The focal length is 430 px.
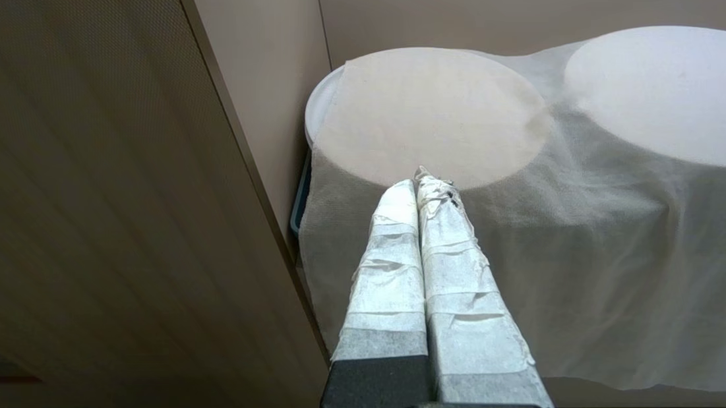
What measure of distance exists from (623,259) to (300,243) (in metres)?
0.287

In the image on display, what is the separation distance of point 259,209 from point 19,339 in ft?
1.340

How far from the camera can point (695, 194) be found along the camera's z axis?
0.336 m

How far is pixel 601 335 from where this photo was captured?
43.6 centimetres

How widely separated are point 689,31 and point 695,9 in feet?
0.342

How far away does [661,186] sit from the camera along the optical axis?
0.343 metres

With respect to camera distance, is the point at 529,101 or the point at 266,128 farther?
the point at 529,101

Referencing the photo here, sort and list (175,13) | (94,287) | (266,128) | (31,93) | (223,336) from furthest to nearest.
(223,336) > (94,287) > (266,128) > (31,93) > (175,13)

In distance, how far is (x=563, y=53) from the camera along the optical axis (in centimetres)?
47.8

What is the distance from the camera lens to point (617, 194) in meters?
0.355

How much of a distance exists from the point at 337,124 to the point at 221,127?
0.157 metres

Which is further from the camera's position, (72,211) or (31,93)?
(72,211)

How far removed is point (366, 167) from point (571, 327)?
0.275 meters

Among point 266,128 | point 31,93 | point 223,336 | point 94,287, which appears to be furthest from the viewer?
point 223,336

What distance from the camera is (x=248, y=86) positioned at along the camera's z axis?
0.983 feet

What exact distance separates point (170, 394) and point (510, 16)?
711 millimetres

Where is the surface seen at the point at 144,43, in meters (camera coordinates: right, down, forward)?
(-0.120, -0.088, 0.240)

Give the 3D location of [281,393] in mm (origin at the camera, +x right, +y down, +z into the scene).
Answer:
(-114, 265, 593)

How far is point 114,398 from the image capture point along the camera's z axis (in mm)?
641

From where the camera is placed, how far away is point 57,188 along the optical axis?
12.86 inches

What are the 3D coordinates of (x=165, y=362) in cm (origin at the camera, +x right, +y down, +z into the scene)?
(-24.8, 20.1, 54.0)

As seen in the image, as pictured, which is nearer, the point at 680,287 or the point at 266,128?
the point at 266,128

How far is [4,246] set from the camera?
38.3 cm
